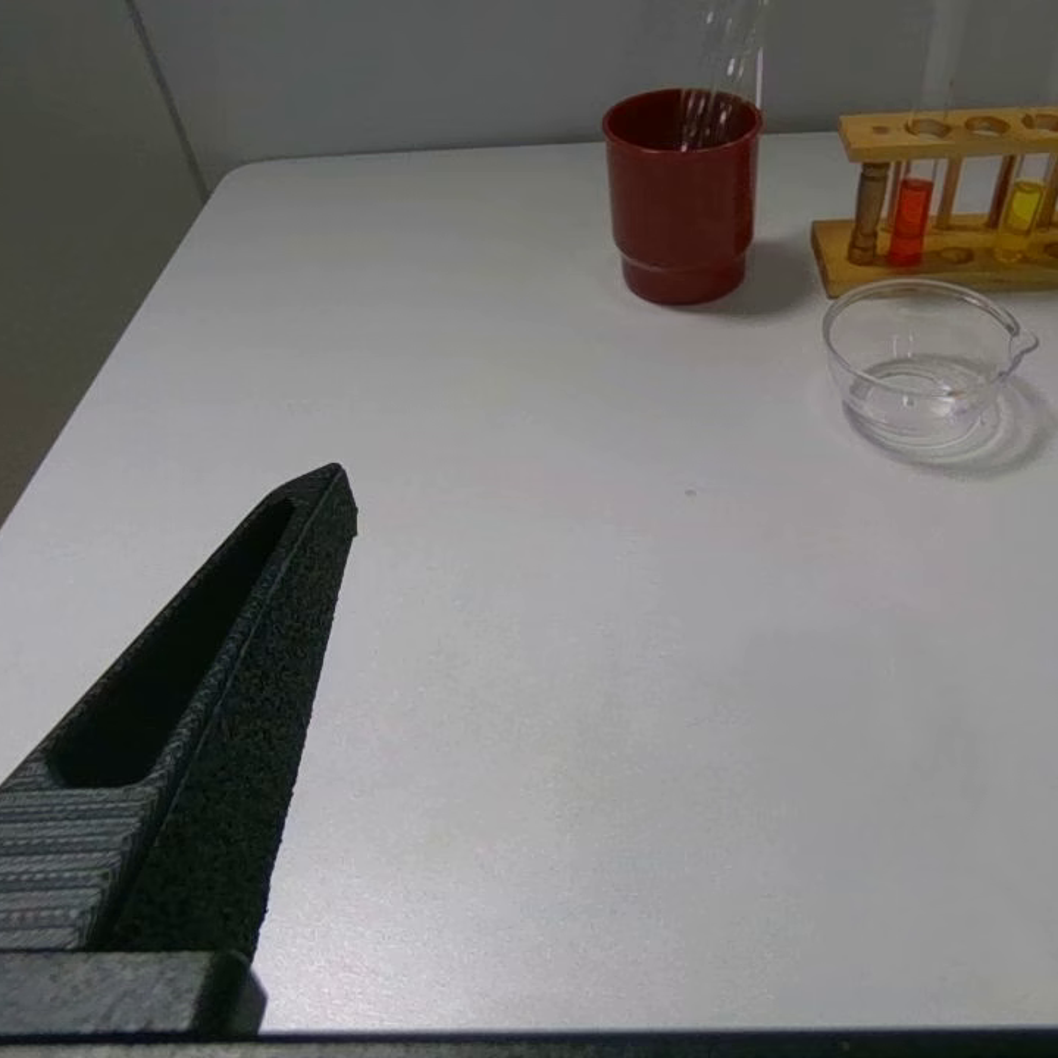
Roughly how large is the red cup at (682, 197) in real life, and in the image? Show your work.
True size: about 11.2 cm
Opposite edges: (682, 90), (682, 303)
Size in pixels = 303 - 90 = 213 px
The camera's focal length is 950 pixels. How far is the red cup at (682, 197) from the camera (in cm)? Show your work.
Depth = focal length * true size / size in pixels = 950 * 11.2 / 213 = 50.0 cm
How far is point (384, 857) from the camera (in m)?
0.30
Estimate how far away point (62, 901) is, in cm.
6.5
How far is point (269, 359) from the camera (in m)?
0.50
